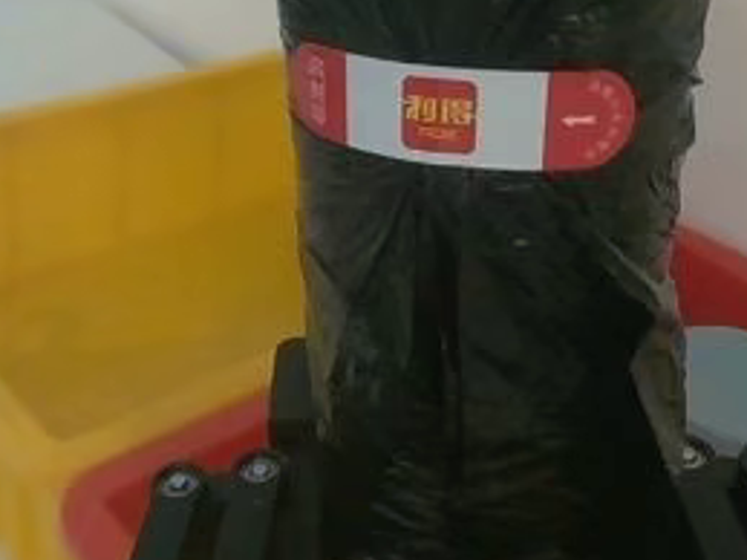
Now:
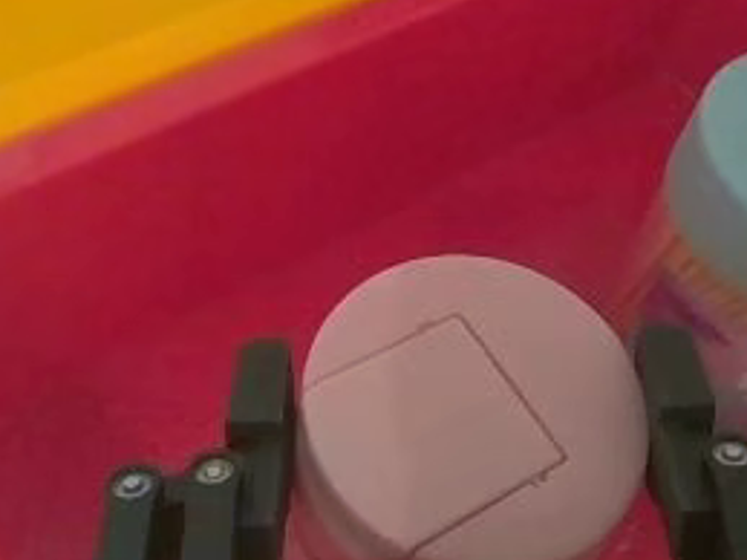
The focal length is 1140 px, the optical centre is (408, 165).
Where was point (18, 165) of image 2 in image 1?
[209, 431]
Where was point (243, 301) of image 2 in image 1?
hidden
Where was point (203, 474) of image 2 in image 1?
on the gripper
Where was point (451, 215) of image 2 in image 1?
hidden
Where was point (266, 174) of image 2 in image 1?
hidden
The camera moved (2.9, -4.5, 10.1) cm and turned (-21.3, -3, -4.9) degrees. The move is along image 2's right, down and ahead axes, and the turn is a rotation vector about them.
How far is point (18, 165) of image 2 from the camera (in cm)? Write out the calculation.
Same point in image 1: (209, 431)
Lens distortion: small
With the camera's turn undone = (209, 431) rotated by (21.3, 3, 4.9) degrees = (269, -14)
Shift in x = 269 - 18 = 251 px
Pixels from centre = 269 - 408 = -139 px
Depth = (focal length * move right - pixels from centre * move ahead) / shift = (1140 * 2.9 - (-139) * 10.1) / 251 = (3306 - (-1403.9)) / 251 = 4709.9 / 251 = 18.8 cm
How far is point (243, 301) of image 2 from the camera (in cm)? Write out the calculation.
Same point in image 1: hidden, so can't triangulate
Depth by eye: about 25.2 cm
